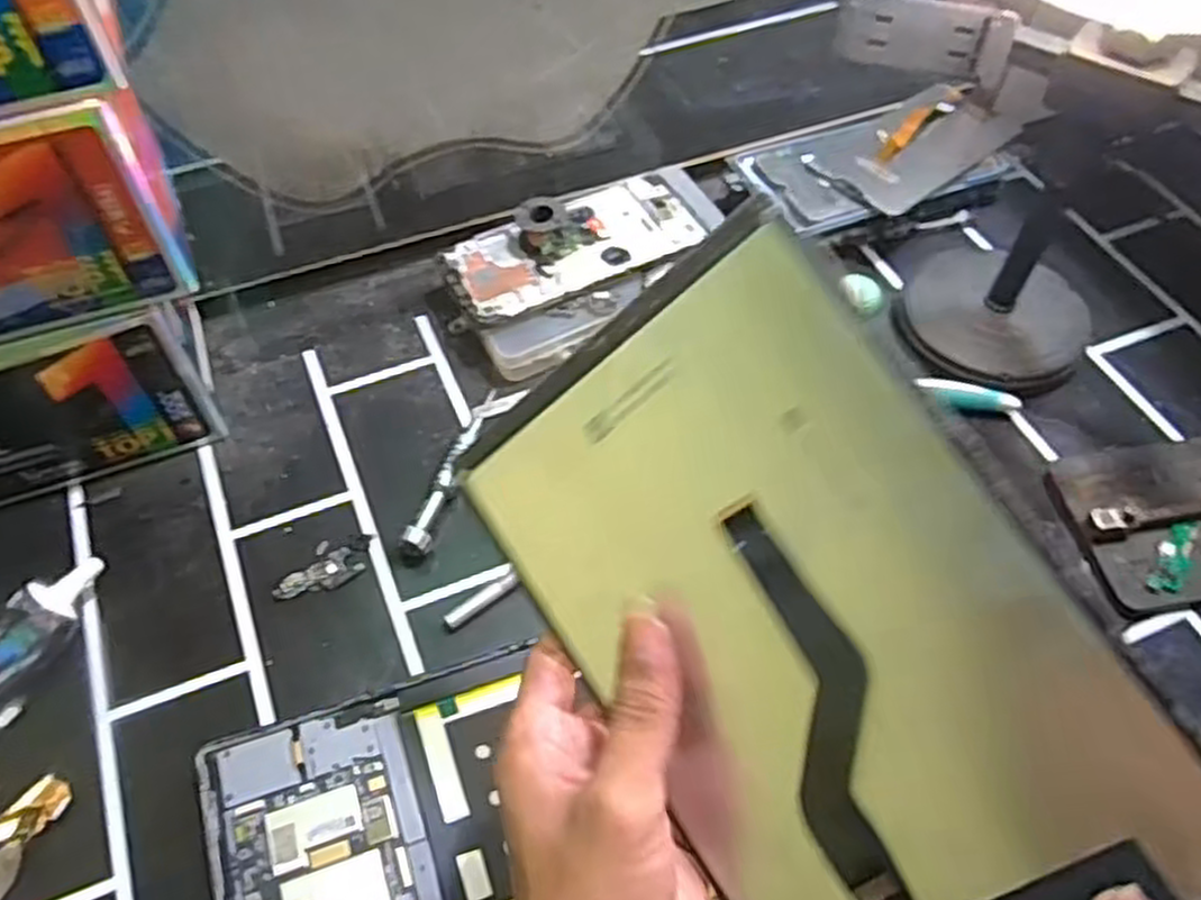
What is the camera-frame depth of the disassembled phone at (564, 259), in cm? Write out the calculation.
Opposite edges: (450, 290), (699, 189)
Actual span across the view ≈ 16.0 cm
Apparent span = sqrt((699 - 450)^2 + (290 - 189)^2) = 269 px
Focal length ≈ 870 px
Depth = focal length * actual span / apparent span = 870 * 16.0 / 269 = 51.7 cm
